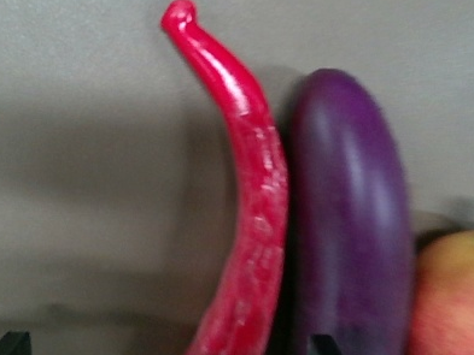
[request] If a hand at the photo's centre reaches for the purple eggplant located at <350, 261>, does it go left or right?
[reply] Right.
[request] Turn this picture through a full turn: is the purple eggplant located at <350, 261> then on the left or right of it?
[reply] Right.
